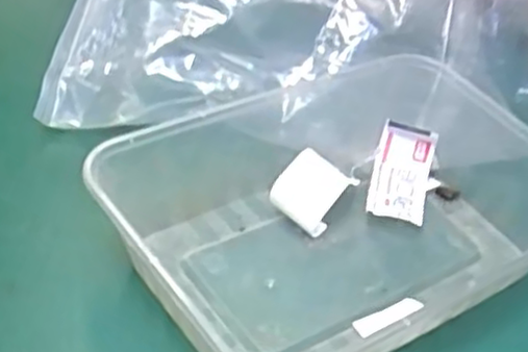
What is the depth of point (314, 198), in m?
0.378
